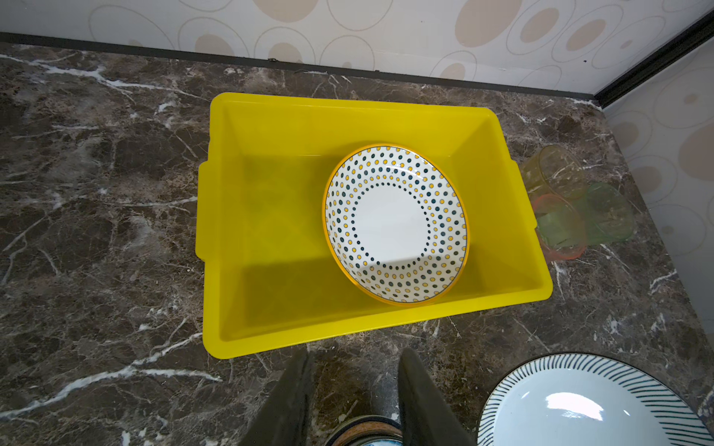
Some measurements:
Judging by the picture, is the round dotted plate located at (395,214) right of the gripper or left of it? right
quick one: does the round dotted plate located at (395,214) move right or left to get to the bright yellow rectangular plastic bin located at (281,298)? left
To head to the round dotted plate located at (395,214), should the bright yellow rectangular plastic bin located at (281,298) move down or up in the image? up
